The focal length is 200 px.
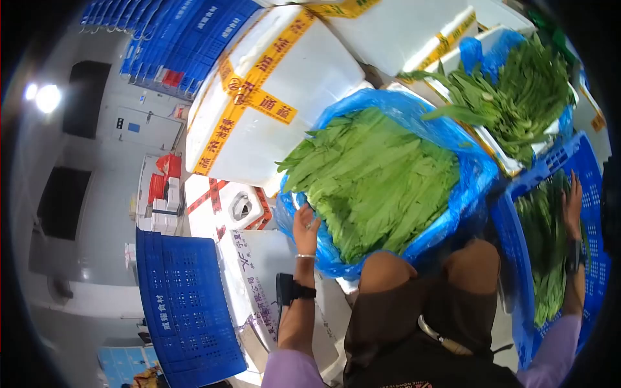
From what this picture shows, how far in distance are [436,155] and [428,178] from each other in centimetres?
8.2

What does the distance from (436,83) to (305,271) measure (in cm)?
68.5

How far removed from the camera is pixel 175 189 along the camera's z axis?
269.2cm

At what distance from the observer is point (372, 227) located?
1.818 feet

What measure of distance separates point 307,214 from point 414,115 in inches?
15.77

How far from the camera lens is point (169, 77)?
1040 mm

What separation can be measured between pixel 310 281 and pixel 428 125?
0.502 m

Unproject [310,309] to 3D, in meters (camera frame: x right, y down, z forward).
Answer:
(-0.008, 0.233, 0.405)

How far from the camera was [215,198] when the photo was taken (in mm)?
956

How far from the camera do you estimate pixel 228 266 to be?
1.977ft

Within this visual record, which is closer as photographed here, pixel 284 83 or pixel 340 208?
pixel 284 83

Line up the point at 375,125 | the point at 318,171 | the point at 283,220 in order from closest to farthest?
1. the point at 375,125
2. the point at 318,171
3. the point at 283,220

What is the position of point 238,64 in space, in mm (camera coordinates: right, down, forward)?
(-189, -358, 383)

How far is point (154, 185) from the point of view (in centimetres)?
325.4

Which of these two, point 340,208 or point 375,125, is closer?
point 375,125

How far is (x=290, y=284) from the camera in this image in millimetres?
394

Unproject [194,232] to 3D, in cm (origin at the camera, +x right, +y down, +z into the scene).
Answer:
(-64.0, 13.8, 92.5)

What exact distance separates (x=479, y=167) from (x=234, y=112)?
67.3 cm

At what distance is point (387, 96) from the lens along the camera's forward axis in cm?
46.3

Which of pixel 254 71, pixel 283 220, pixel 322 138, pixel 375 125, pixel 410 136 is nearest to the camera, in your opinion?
pixel 254 71

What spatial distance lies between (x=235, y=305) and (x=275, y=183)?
1.594 feet

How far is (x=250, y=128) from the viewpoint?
0.543 m

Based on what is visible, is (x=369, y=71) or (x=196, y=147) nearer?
(x=196, y=147)
